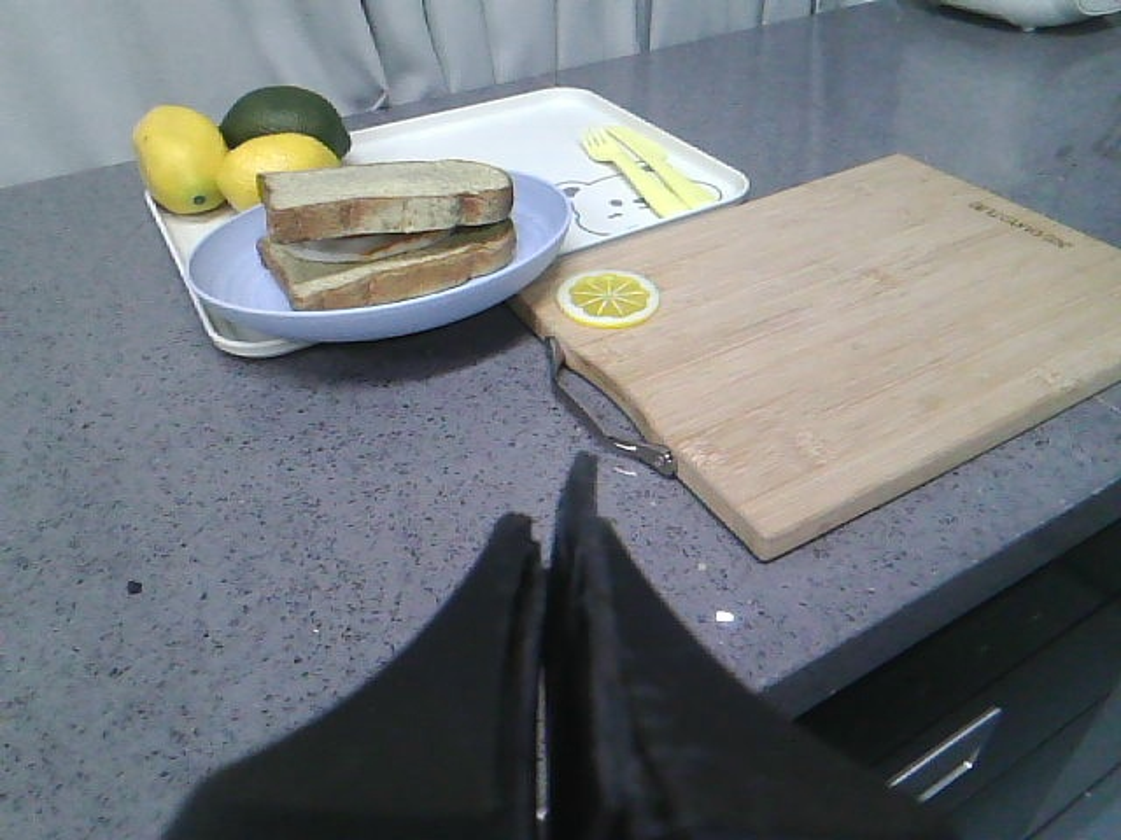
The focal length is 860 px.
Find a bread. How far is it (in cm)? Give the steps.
Pixel: (398, 196)
Endpoints: (267, 208), (511, 187)
Apparent size = √((511 - 267)² + (208 - 187)²) = 245 px
Real size ≈ 13.3 cm
Distance = focal length · real size / apparent size = 860 · 13.3 / 245 = 46.7 cm
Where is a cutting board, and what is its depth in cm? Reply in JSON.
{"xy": [862, 324], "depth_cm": 47.7}
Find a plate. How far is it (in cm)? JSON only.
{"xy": [228, 275], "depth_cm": 50.9}
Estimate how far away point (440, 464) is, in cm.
40.9
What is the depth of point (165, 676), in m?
0.319
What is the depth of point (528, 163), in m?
0.684
